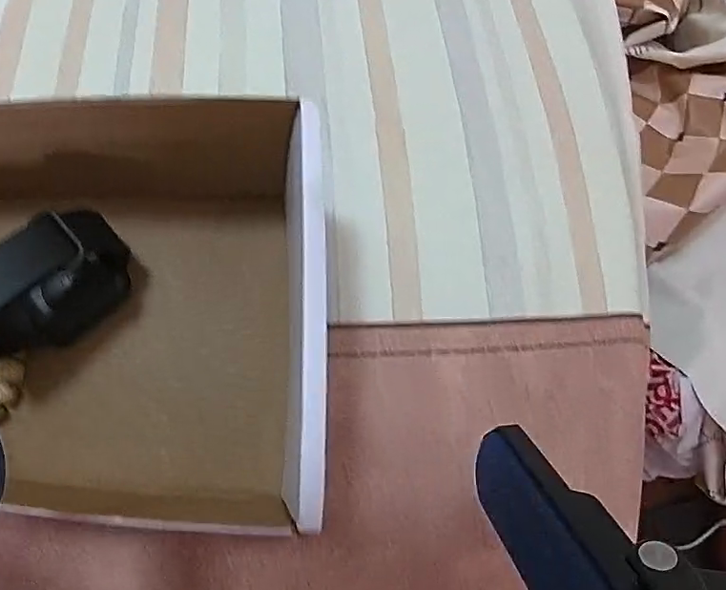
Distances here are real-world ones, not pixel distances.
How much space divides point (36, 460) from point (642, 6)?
27.06 inches

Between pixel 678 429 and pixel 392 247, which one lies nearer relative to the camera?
pixel 392 247

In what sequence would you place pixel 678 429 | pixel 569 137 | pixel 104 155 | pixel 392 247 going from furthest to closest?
pixel 678 429, pixel 569 137, pixel 392 247, pixel 104 155

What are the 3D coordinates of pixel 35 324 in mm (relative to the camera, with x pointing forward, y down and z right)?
(170, 11, -105)

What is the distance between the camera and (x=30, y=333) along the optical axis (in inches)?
6.73

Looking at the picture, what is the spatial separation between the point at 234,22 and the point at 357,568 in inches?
9.45

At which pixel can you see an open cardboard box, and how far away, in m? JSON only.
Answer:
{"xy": [311, 322], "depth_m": 0.147}

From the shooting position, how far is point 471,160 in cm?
25.1

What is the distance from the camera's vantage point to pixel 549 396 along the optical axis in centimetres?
23.0

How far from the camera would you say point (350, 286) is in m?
0.227

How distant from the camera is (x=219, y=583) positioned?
0.191 meters

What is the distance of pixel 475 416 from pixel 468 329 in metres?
0.034

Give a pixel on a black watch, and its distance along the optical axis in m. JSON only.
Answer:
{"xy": [34, 298], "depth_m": 0.161}

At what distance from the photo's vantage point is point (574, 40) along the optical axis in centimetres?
28.3

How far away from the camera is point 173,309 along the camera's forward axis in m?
0.211

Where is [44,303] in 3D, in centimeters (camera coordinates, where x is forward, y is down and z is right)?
(16.6, 0.3, -10.0)

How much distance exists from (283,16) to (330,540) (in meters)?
0.228

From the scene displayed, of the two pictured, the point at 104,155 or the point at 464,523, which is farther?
the point at 464,523

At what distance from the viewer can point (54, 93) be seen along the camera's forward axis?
0.226 meters
